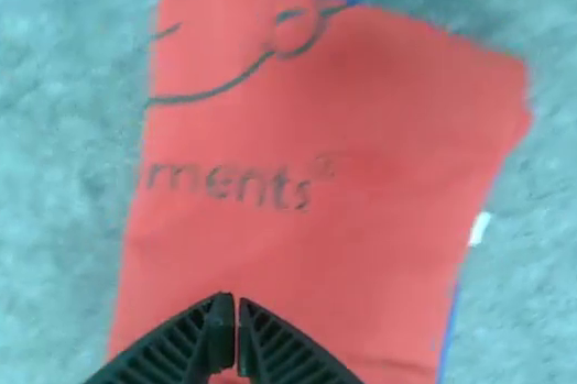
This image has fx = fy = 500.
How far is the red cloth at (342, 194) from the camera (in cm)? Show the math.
Real span ≈ 14.4 cm
Edges: (143, 158), (473, 219)
Span in the image = sqrt((473 - 143)^2 + (219 - 158)^2) = 336 px
Depth = focal length * real span / span in the image = 500 * 14.4 / 336 = 21.4 cm
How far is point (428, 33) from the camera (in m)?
0.21
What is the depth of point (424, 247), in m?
0.21
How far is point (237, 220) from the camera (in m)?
0.21
